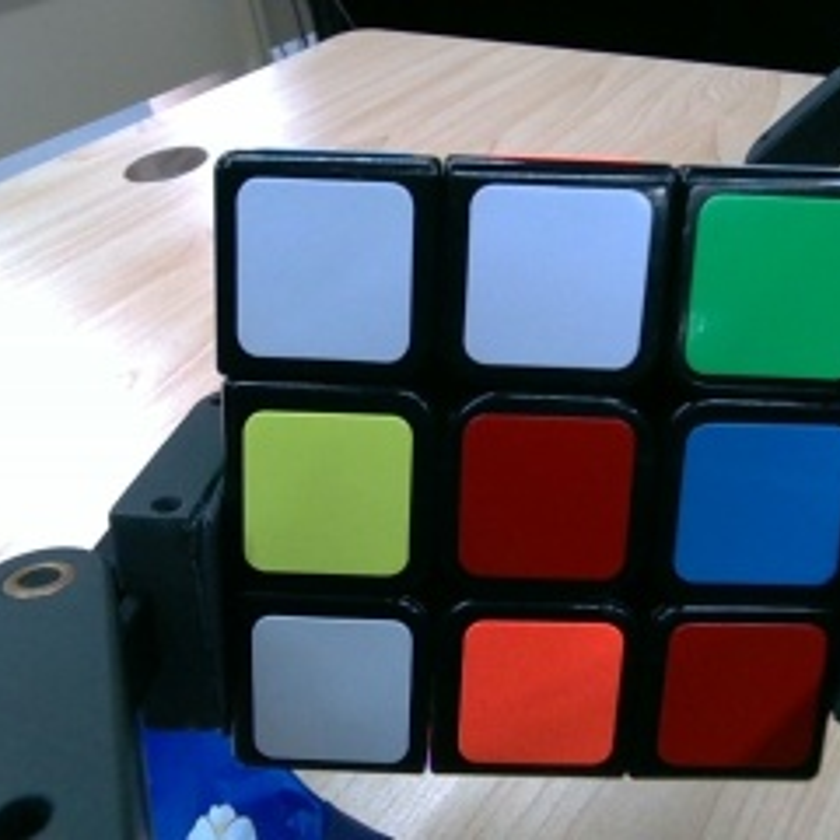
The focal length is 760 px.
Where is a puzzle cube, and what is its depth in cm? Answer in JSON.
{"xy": [554, 463], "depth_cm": 7.1}
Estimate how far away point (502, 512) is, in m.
0.072
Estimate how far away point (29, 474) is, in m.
0.246
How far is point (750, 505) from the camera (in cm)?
7.1
